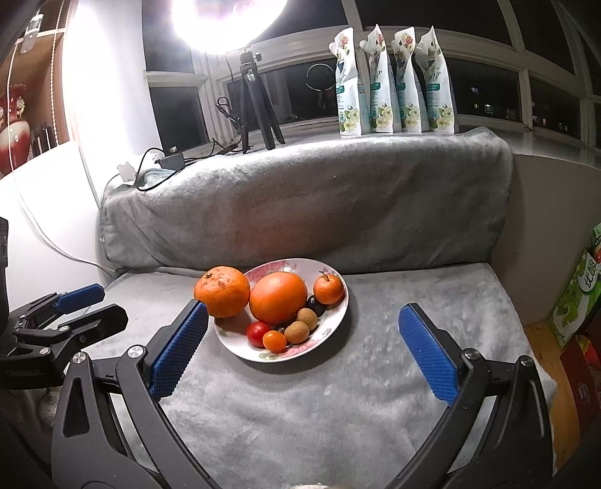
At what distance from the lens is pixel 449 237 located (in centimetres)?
28.7

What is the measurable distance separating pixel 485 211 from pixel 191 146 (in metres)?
1.126

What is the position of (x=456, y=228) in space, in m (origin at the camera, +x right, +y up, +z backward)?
(0.220, 0.013, -0.278)

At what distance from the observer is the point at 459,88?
71.8 centimetres

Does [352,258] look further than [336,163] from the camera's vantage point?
Yes

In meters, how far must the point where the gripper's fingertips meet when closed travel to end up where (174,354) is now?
0.077

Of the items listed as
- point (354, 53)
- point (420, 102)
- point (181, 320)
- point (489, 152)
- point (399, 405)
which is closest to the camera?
point (181, 320)

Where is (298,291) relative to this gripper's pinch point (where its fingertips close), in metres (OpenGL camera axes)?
(-0.006, -0.028, -0.143)

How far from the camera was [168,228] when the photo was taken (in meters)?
0.376

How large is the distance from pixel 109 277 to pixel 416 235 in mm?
700

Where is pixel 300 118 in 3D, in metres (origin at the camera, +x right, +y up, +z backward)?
(-0.007, 0.643, -1.132)

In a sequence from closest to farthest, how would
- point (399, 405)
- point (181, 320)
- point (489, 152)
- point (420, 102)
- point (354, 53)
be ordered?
point (181, 320) → point (399, 405) → point (489, 152) → point (354, 53) → point (420, 102)

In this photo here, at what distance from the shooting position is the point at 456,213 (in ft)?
0.880

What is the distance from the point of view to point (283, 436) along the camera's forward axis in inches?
6.25

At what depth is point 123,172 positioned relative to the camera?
16.12 inches

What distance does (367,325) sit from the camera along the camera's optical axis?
0.262 meters

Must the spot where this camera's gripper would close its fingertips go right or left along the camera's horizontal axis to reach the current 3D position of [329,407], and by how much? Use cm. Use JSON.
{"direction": "right", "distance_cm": 2.6}

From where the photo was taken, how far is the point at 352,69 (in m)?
0.335

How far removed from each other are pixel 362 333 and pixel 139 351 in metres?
0.244

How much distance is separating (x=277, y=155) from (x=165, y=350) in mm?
275

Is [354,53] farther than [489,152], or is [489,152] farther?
[354,53]

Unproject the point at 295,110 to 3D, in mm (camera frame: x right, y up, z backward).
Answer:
(-38, 686, -1111)

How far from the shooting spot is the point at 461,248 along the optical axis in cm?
28.9

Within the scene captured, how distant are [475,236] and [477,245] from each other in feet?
0.061

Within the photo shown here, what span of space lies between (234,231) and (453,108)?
0.460 meters

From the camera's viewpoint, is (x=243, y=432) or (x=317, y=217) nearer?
(x=243, y=432)

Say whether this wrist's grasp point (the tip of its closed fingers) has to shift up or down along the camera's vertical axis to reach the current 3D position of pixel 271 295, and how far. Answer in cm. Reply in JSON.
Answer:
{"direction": "down", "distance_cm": 3.0}
